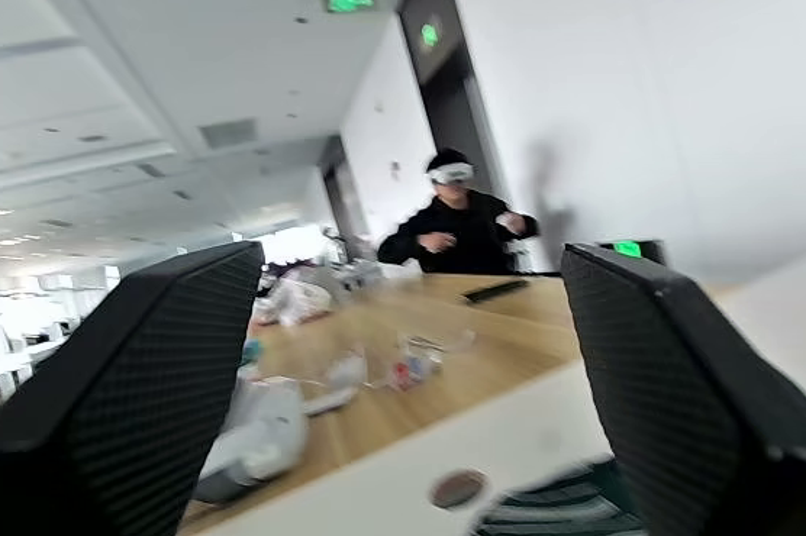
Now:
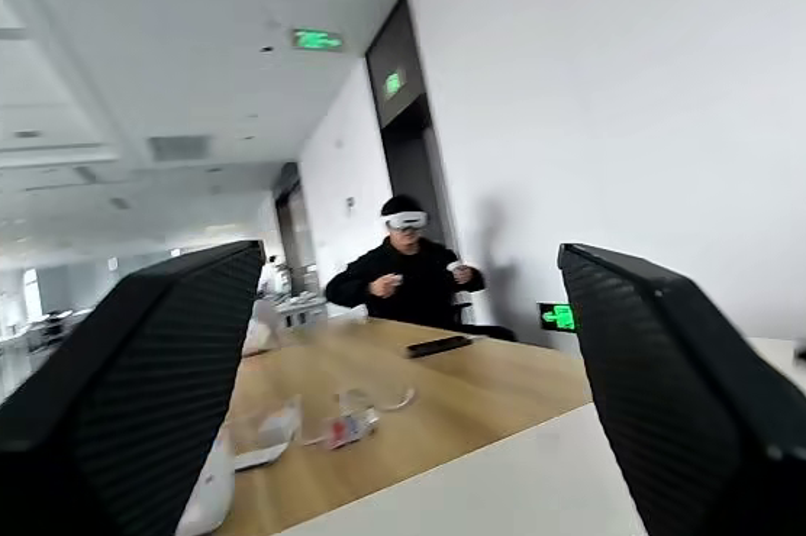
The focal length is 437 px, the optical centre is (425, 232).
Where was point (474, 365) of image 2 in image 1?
[533, 304]
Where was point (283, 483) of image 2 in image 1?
[352, 420]
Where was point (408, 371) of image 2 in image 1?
[466, 316]
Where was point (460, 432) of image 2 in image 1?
[522, 362]
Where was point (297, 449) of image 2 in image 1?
[365, 392]
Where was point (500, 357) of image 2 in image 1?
[560, 294]
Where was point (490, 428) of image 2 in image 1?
[553, 355]
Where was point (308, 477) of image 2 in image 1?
[375, 414]
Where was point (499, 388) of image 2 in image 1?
[561, 323]
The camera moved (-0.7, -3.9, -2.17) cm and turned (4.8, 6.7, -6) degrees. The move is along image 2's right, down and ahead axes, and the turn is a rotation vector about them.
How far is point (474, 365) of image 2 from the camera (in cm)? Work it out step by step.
Same point in image 1: (533, 304)
Lens distortion: small
Without the rotation = (533, 304) rotated by (-4.8, -6.7, 6) degrees = (472, 349)
Parallax in y = 349 - 365 = -16 px
Pixels from centre = 349 - 232 = 117 px
Depth = (focal length × move down - pixels from centre × move ahead) / parallax = (437 × (-3.9) - 117 × (-2.17)) / (-16) = (-1704.3 - (-253.89)) / (-16) = -1450.41 / (-16) = 90.7 cm
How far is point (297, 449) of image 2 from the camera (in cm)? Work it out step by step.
Same point in image 1: (365, 392)
Lens distortion: small
Without the rotation = (365, 392) rotated by (-4.8, -6.7, 6) degrees = (289, 429)
Parallax in y = 429 - 449 = -20 px
Pixels from centre = 429 - 232 = 197 px
Depth = (focal length × move down - pixels from centre × move ahead) / parallax = (437 × (-3.9) - 197 × (-2.17)) / (-20) = (-1704.3 - (-427.49)) / (-20) = -1276.81 / (-20) = 63.8 cm
